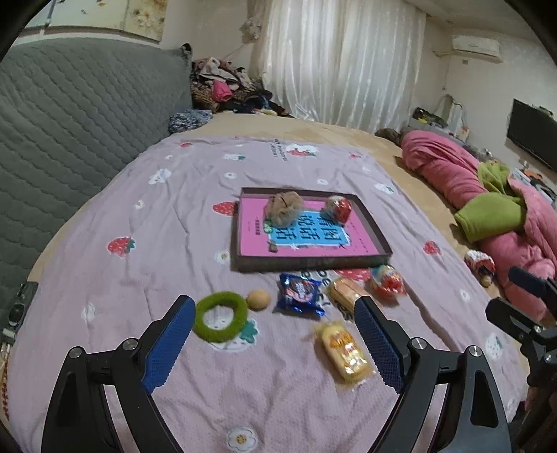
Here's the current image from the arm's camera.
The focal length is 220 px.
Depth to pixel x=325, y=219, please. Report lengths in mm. 515mm
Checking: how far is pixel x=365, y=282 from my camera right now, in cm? 37.3cm
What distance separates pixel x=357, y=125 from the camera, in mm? 2598mm
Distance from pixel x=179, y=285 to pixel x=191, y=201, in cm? 25.0cm
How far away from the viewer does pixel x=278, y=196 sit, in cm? 48.3cm
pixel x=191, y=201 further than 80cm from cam no
